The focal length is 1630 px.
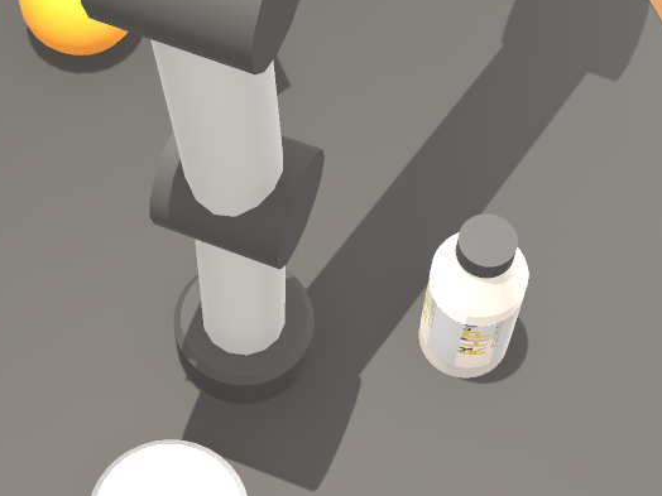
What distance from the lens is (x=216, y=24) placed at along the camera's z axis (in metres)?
0.55

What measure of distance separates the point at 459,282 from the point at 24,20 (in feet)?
1.08

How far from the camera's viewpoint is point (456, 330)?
0.86 m

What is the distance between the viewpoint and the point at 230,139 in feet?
2.15

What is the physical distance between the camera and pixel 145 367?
91.5cm

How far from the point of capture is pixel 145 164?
3.194 ft

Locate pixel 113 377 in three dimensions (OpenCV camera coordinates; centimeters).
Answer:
(-12.2, 7.3, 91.1)

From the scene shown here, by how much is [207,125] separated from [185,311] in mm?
264

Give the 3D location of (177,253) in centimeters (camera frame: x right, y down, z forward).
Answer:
(-8.9, 0.3, 94.8)

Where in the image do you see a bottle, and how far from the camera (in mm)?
(473, 297), 836 mm

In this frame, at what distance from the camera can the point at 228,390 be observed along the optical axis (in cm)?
88.8

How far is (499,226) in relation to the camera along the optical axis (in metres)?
0.82

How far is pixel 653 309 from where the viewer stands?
940 mm
